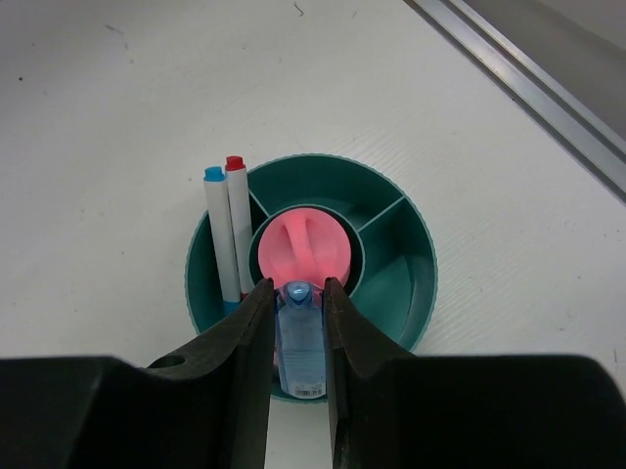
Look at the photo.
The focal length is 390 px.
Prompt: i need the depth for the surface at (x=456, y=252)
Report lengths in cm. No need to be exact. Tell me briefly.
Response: The distance between the lens and the surface at (x=456, y=252) is 32 centimeters.

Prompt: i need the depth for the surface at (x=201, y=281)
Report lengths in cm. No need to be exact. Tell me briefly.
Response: The distance between the lens and the surface at (x=201, y=281) is 24 centimeters.

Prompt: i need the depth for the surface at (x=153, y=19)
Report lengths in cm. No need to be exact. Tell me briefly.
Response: The distance between the lens and the surface at (x=153, y=19) is 41 centimeters.

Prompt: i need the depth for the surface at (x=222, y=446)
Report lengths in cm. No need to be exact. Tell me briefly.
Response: The distance between the lens and the surface at (x=222, y=446) is 6 centimeters.

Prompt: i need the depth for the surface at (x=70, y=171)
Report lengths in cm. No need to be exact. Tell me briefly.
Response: The distance between the lens and the surface at (x=70, y=171) is 36 centimeters.

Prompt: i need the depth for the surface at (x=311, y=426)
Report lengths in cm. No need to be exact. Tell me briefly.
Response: The distance between the lens and the surface at (x=311, y=426) is 29 centimeters.

